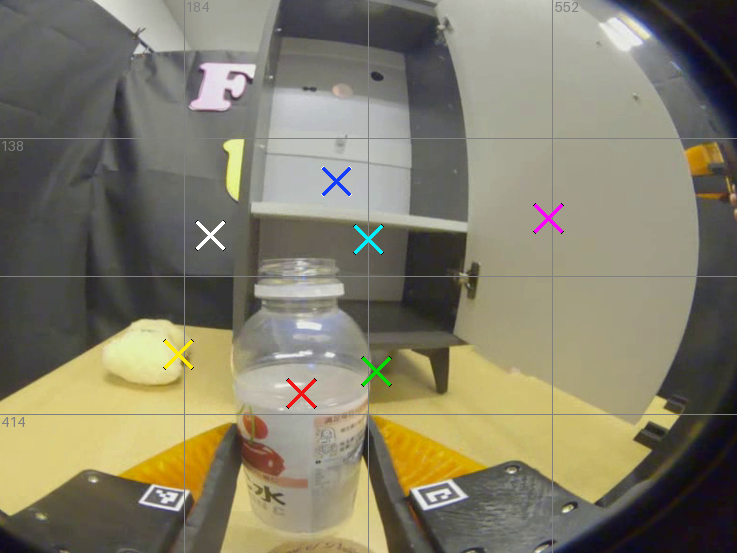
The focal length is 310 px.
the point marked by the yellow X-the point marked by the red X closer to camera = point marked by the red X
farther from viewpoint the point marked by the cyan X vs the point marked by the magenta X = point marked by the cyan X
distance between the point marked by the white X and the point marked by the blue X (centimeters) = 58.3
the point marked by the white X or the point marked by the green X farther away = point marked by the white X
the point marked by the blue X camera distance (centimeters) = 75.5
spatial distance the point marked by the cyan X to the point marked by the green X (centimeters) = 36.5
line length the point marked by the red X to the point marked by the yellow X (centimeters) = 52.8
